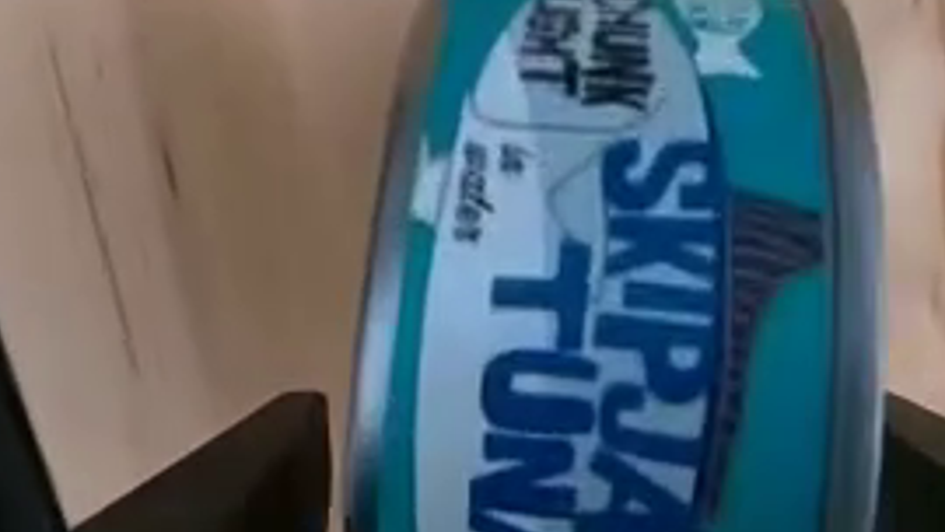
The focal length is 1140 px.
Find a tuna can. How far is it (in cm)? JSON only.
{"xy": [621, 313], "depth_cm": 7.9}
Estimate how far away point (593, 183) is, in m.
0.08
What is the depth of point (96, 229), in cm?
15.8
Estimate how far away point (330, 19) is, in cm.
14.8
